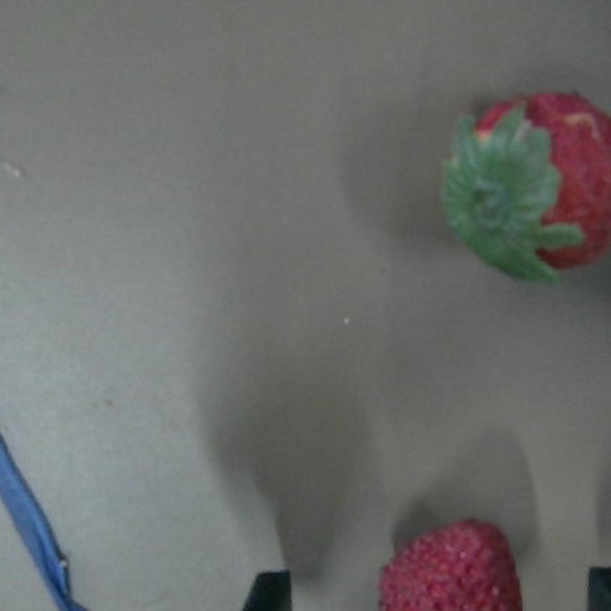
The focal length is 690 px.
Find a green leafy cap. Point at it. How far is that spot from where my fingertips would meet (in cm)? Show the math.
Where the fingertips would meet: pixel (437, 601), depth ≈ 16.0 cm
Green leafy cap: pixel (499, 176), depth ≈ 11.0 cm
Forward = object depth - fingertip depth = 11.0 - 16.0 = -5.0 cm
Right of the fingertips ≈ 0.6 cm
Down from the fingertips ≈ -8.7 cm
Total distance = √(forward² + right² + down²) = √((-5.0)² + 0.6² + (-8.7)²) = 10.1 cm
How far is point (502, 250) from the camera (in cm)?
11.5
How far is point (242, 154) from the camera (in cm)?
12.5
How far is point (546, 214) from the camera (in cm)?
10.7
